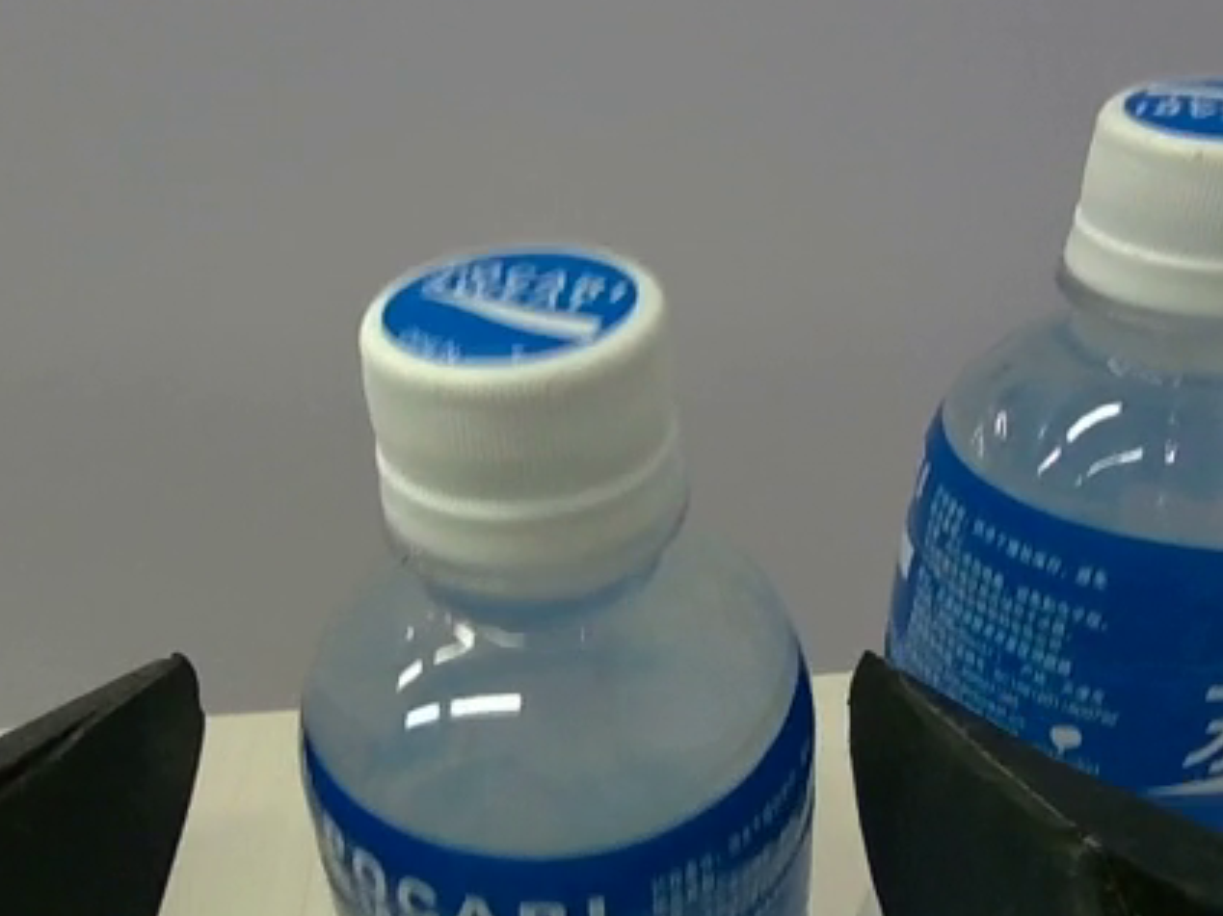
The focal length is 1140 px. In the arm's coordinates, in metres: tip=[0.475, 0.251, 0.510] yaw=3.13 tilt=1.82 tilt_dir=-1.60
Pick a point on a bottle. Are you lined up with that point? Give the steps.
Bottle: pixel (556, 712)
Spot straight below the gripper: (518, 689)
Error right in the picture: about 0.008 m
Error up in the picture: about -0.030 m
Picture right, in the arm's axes = (cos(yaw), sin(yaw)) = (cos(3.13), sin(3.13)) = (-1.000, 0.012)
Picture up, in the arm's axes = (-sin(yaw), cos(yaw)) = (-0.012, -1.000)
Move = error right * picture right + error up * picture up = 0.008 * (-1.000, 0.012) + (-0.030) * (-0.012, -1.000) = (-0.008, 0.030) m
New position = tip + move = (0.475, 0.251) + (-0.008, 0.030) = (0.467, 0.281) m
Length of the move = sqrt((-0.008)^2 + 0.030^2) = 0.031 m
Lined up (within 0.02 m)? 0.031 >= 0.02, so no
